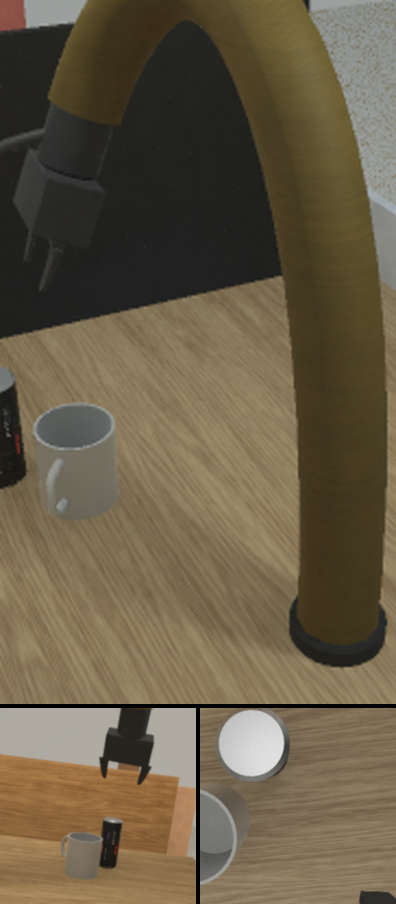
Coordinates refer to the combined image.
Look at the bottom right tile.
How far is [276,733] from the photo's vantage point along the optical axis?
0.19 m

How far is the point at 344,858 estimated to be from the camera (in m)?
0.34

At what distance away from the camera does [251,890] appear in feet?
1.13

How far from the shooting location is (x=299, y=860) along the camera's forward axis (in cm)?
34.1

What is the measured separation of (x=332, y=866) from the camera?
343 millimetres

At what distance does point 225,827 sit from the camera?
32.9cm

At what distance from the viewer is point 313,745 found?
0.33 metres
